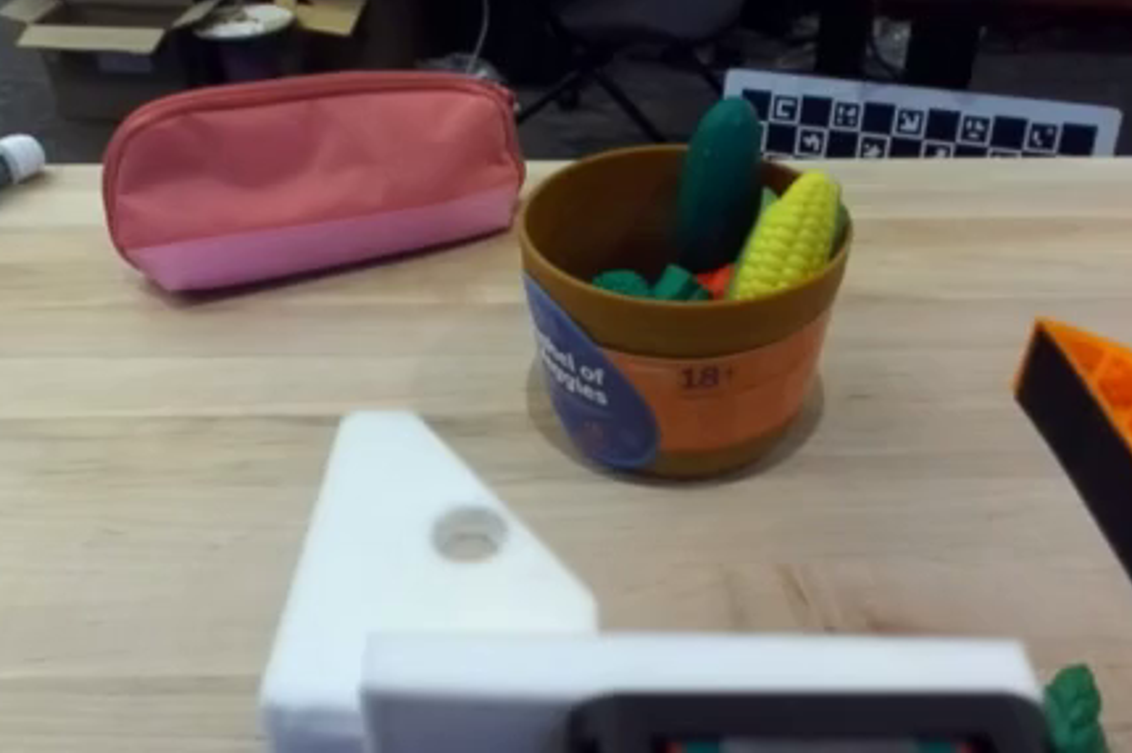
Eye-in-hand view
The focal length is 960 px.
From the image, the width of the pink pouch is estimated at 109 mm.
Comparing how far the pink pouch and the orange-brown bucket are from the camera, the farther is the pink pouch.
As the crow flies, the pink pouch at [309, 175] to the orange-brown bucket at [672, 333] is 278 mm.
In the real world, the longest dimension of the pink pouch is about 234 mm.
